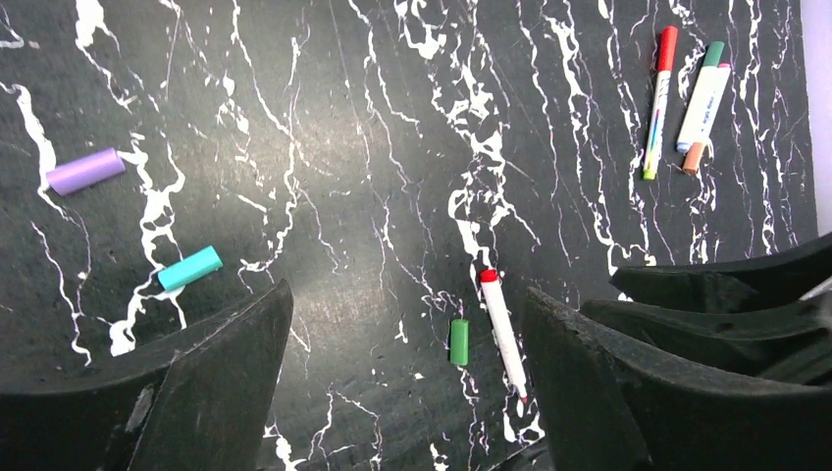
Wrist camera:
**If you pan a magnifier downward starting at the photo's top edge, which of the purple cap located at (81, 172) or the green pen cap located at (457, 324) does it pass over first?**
The purple cap.

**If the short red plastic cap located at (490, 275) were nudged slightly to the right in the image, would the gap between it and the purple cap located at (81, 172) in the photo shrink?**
No.

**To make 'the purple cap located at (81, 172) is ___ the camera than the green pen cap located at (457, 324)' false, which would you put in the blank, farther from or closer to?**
Farther from.

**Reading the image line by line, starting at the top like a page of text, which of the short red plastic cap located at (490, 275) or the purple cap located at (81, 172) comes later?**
The short red plastic cap.

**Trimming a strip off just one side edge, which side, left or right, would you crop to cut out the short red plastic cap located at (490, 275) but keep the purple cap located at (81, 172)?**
Right.

